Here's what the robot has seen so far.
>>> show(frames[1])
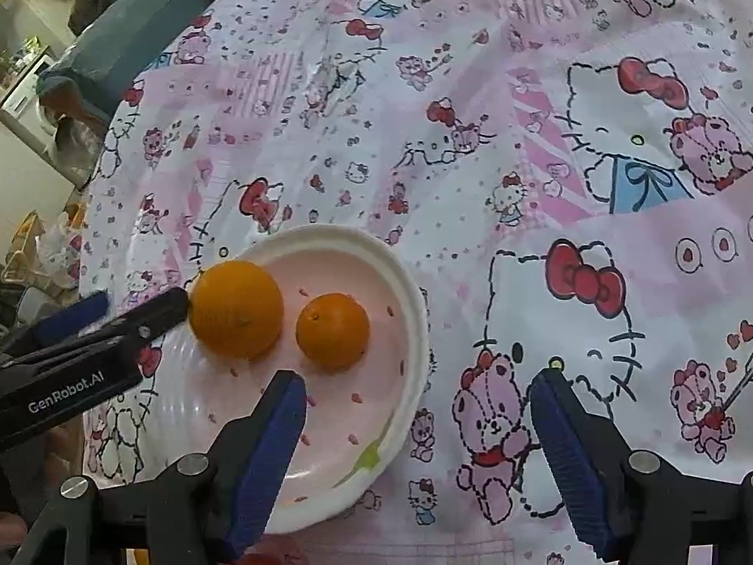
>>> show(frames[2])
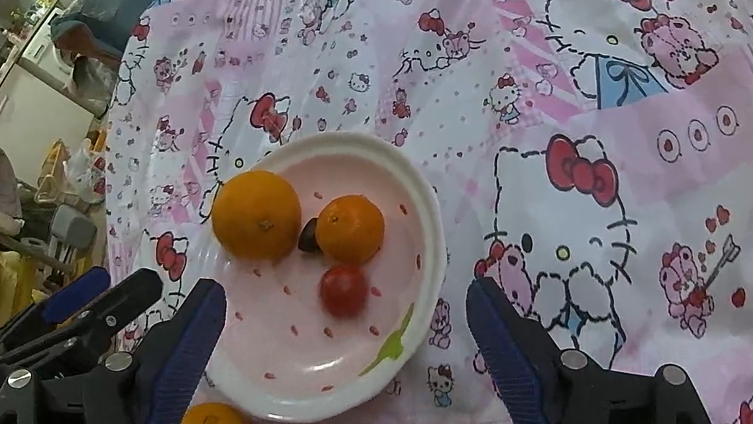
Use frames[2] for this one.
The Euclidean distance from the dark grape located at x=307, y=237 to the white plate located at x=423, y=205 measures 8.4 centimetres.
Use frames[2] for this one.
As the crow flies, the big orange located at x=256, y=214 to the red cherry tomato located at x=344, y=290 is 7.6 centimetres.
